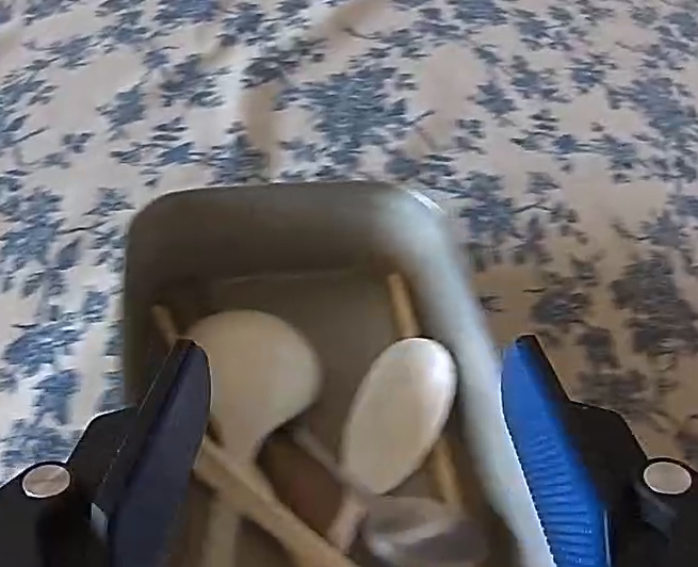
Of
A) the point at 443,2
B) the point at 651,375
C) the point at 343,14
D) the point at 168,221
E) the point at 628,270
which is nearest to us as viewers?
the point at 168,221

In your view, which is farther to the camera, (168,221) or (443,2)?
(443,2)

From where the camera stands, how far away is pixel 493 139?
380 millimetres

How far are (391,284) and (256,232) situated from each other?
6.6 centimetres

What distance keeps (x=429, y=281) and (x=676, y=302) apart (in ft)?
0.461

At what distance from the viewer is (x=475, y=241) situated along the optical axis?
0.323 meters

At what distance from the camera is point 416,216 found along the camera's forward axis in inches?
10.39

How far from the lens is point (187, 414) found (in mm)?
106

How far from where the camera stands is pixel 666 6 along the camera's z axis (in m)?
0.563

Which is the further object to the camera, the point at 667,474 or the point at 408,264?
the point at 408,264

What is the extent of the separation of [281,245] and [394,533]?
13.1 centimetres

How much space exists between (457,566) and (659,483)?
0.132 meters

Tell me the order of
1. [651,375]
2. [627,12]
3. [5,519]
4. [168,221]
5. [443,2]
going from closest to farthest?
1. [5,519]
2. [168,221]
3. [651,375]
4. [443,2]
5. [627,12]

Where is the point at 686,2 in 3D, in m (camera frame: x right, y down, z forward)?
(0.362, -0.287, 0.583)

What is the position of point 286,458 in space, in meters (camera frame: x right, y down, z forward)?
(-0.023, 0.066, 0.238)

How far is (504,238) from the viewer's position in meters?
0.326

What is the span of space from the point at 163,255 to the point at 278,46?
219mm

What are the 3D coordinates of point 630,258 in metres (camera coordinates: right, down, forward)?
(0.149, -0.010, 0.326)

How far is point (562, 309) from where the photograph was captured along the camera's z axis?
0.300 meters

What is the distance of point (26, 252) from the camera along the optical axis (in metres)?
0.286

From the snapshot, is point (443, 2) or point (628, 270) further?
point (443, 2)

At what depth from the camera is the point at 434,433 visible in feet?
0.777

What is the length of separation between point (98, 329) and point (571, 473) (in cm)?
22.4
